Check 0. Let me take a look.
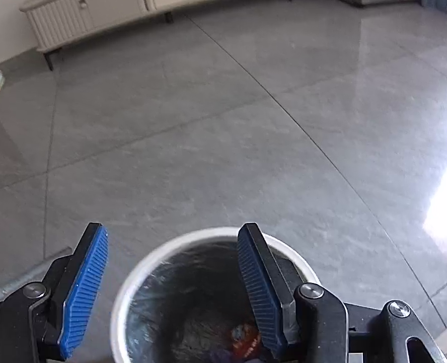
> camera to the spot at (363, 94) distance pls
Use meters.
0.988
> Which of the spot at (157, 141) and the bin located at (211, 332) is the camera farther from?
spot at (157, 141)
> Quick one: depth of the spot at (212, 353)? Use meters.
0.454
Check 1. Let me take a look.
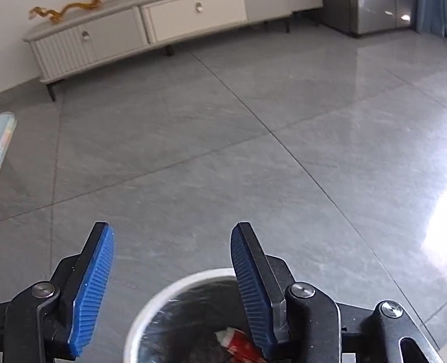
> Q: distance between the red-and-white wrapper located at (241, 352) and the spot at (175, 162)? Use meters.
0.680
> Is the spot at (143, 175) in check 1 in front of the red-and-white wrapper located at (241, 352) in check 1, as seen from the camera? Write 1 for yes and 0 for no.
0
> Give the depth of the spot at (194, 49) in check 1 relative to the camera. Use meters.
1.761
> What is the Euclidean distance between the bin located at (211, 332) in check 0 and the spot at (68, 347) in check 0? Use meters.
0.469
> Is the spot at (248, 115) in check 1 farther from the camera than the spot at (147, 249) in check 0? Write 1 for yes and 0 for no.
1
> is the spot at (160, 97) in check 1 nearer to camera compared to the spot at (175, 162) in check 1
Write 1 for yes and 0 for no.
0
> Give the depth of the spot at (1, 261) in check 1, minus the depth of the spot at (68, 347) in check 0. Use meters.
0.688
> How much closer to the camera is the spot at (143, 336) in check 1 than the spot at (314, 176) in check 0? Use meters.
0.409
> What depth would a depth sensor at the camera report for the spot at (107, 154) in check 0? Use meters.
0.909
